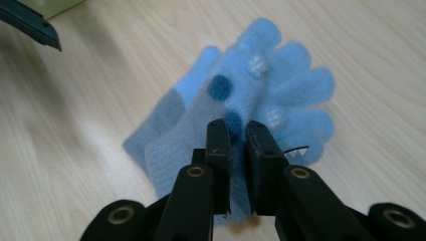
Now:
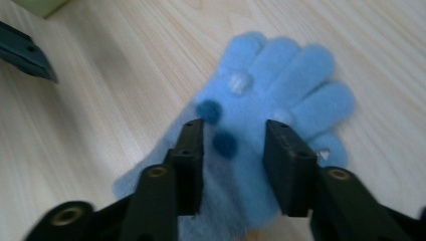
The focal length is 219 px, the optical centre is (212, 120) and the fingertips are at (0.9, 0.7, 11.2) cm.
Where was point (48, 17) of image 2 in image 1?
[51, 19]
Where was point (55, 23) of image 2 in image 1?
[57, 24]
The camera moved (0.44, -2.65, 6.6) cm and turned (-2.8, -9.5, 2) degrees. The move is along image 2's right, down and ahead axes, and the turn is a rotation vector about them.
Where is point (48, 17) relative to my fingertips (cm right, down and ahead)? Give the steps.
In image 1: (51, 19)
Lens distortion: small
With the camera's turn undone = (51, 19) rotated by (2.8, 9.5, -2) degrees = (95, 21)
Shift in x = 95 - 48 = 47 px
Pixels from centre = 95 - 212 = -117 px
Depth = (focal length * move right - pixels from centre * move ahead) / shift = (219 * 0.44 - (-117) * 6.6) / 47 = (96.36 - (-772.2)) / 47 = 868.56 / 47 = 18.5 cm
Right of the camera ~ -14.0 cm
Down from the camera ~ -8.8 cm
Offset = (right, down, depth) - fingertips = (-14.0, -8.8, 18.5) - (0.9, 0.7, 11.2) = (-14.9, -9.5, 7.3) cm
Between the fingers? no
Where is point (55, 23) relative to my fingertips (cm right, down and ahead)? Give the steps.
In image 1: (57, 24)
Lens distortion: small
With the camera's turn undone = (57, 24) rotated by (2.8, 9.5, -2) degrees = (101, 25)
Shift in x = 101 - 55 = 46 px
Pixels from centre = 101 - 212 = -111 px
Depth = (focal length * move right - pixels from centre * move ahead) / shift = (219 * 0.44 - (-111) * 6.6) / 46 = (96.36 - (-732.6)) / 46 = 828.96 / 46 = 18.0 cm
Right of the camera = (x - centre x) * depth / focal length = (55 - 212) * 18.0 / 219 = -12.9 cm
Down from the camera = (y - centre y) * depth / focal length = (23 - 120) * 18.0 / 219 = -8.0 cm
Offset = (right, down, depth) - fingertips = (-12.9, -8.0, 18.0) - (0.9, 0.7, 11.2) = (-13.8, -8.7, 6.8) cm
Between the fingers? no
